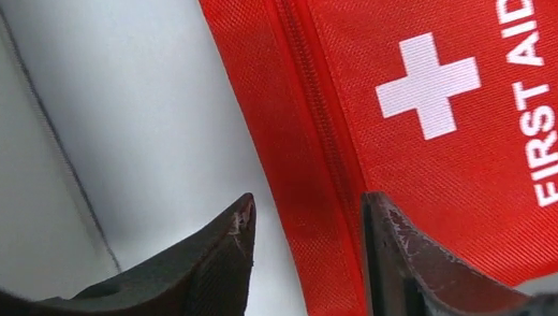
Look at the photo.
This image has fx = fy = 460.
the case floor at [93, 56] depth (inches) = 6.6
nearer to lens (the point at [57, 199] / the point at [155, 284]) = point at [155, 284]
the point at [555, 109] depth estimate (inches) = 6.2
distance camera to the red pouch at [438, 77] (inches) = 6.1
